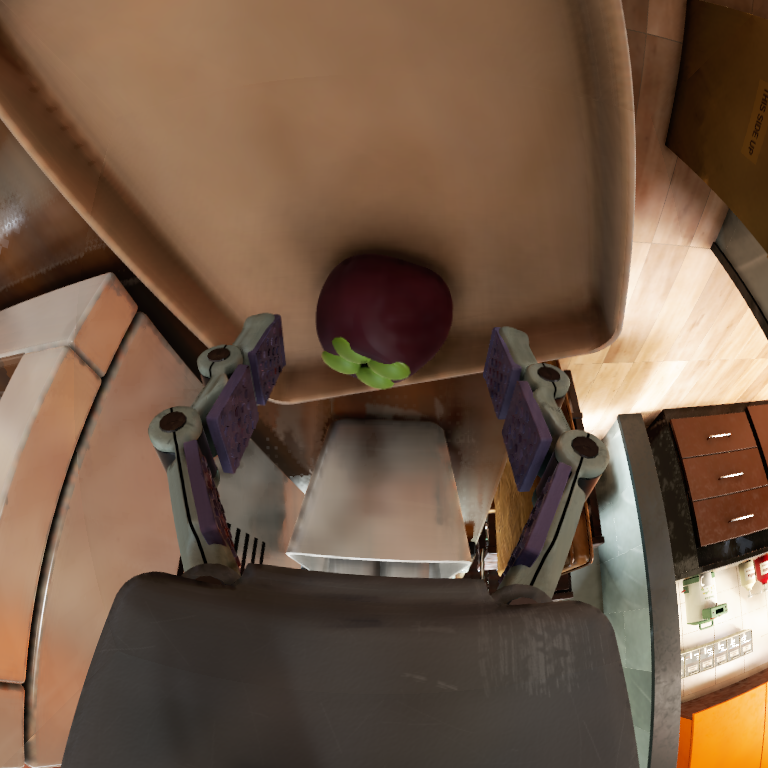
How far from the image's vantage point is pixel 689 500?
1.409m

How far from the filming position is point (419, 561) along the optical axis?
8.77 inches

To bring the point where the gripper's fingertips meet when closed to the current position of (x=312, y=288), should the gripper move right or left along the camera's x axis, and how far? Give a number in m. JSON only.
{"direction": "left", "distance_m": 0.035}

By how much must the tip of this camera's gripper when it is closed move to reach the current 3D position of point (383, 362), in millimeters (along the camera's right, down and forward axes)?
(0, 0, 6)

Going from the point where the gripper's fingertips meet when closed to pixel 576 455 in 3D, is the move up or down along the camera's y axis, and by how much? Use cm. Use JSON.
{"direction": "down", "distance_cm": 2.6}

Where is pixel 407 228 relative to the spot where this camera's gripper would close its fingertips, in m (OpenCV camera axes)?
(0.010, -0.056, 0.014)

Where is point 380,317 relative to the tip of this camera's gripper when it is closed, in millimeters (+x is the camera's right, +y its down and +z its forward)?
(-1, -15, -4)

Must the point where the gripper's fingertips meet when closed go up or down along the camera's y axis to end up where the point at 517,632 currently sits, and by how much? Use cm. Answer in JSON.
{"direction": "down", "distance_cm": 4.1}

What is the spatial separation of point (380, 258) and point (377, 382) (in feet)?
0.166

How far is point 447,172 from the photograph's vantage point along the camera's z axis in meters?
0.131

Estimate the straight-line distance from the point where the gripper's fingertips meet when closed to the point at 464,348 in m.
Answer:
0.075

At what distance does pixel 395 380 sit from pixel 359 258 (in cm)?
5.1

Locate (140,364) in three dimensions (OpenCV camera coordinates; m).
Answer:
(-0.131, -0.010, 0.185)

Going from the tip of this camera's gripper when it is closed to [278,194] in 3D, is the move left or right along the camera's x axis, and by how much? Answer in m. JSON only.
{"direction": "left", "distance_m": 0.042}

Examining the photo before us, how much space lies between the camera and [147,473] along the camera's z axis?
0.185 meters

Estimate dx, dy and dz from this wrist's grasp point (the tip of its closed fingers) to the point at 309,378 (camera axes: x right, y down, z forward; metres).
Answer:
(-0.044, 0.005, 0.090)

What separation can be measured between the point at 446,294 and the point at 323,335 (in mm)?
52

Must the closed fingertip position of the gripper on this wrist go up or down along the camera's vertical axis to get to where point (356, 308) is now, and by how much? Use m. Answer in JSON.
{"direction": "up", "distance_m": 0.018}

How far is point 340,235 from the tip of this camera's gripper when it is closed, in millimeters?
60

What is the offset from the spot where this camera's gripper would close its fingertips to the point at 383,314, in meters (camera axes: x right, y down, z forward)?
(0.000, -0.016, -0.004)
